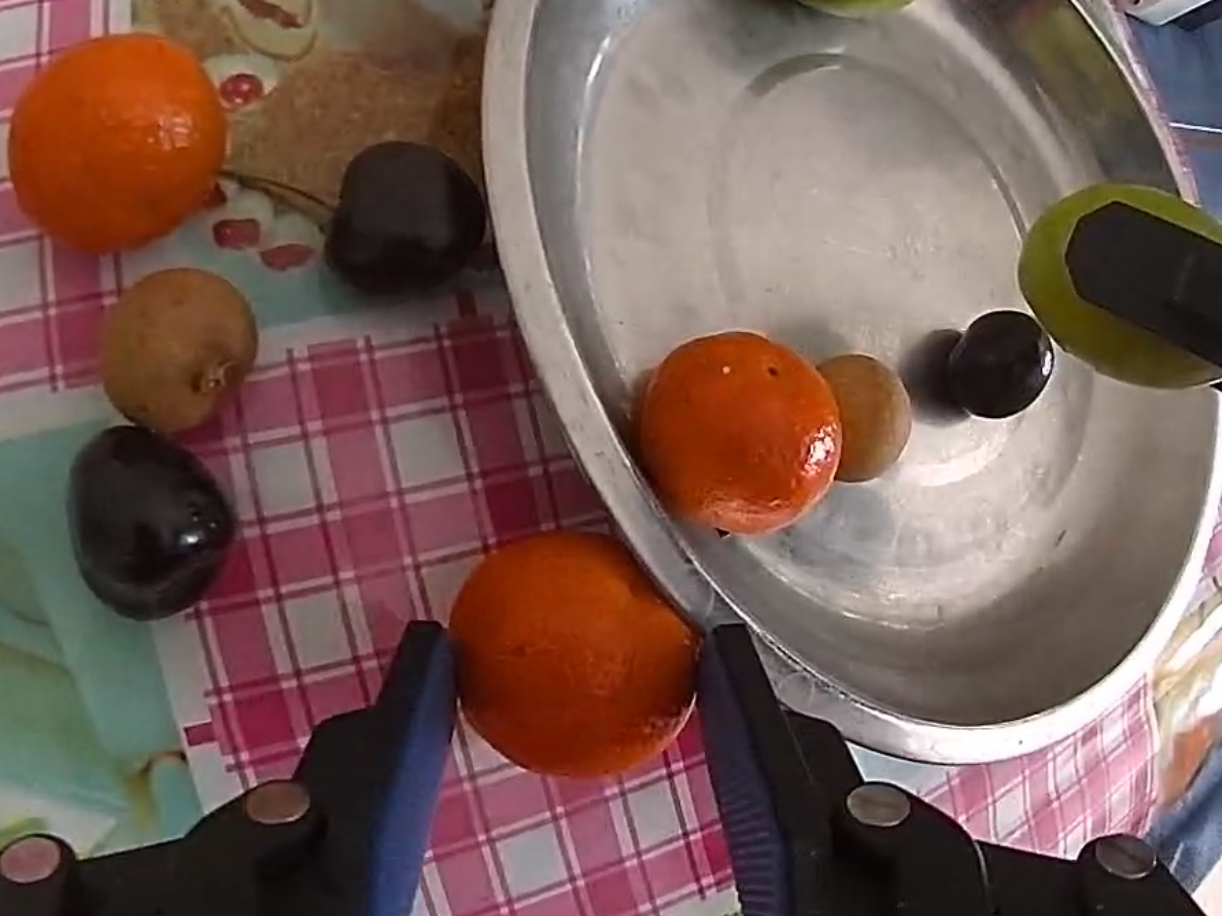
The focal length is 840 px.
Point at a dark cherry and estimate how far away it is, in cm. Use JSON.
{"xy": [1001, 364], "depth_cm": 18.1}
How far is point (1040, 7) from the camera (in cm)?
21.2
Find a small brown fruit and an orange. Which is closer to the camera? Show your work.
Small brown fruit: pixel (874, 418), depth ≈ 16.1 cm
Orange: pixel (572, 652), depth ≈ 11.4 cm
Comparison: 11.4 < 16.1
Closer: orange
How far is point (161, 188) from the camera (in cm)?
11.7
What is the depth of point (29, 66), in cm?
13.1
